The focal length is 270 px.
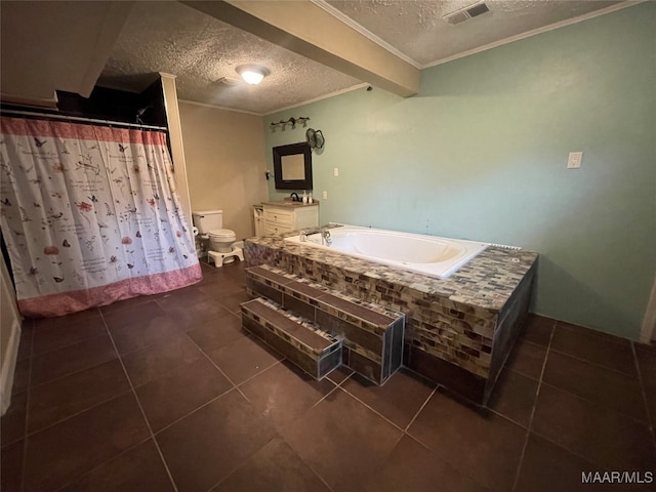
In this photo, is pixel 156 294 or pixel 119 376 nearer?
pixel 119 376

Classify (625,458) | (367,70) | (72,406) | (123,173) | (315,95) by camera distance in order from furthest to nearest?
(315,95) → (123,173) → (367,70) → (72,406) → (625,458)

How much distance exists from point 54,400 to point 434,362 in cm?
207

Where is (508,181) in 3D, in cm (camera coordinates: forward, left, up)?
(220, -150, 53)

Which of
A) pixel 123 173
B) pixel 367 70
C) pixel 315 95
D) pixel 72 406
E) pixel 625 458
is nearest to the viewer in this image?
pixel 625 458

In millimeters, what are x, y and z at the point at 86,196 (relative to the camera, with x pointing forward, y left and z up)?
(2359, 2145, 442)

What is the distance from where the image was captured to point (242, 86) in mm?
2984

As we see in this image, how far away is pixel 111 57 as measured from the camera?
2217 millimetres

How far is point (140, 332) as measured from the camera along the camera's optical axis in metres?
2.04

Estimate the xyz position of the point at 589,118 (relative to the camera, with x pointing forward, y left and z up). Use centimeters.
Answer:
(181, -179, 87)

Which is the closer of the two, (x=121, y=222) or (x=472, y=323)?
(x=472, y=323)

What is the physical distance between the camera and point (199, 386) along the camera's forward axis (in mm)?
1504

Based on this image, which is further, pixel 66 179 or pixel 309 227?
pixel 309 227

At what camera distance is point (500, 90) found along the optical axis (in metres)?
2.13

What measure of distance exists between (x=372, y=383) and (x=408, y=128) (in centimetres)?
239

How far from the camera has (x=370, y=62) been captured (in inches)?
78.1

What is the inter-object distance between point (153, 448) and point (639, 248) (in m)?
3.03

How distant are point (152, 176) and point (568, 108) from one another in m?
3.58

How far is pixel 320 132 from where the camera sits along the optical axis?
3555 millimetres

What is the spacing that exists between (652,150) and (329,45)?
212 cm

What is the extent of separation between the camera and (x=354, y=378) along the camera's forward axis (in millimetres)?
1561

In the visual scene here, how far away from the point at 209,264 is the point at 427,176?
297 cm

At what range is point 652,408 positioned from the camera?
4.35 feet
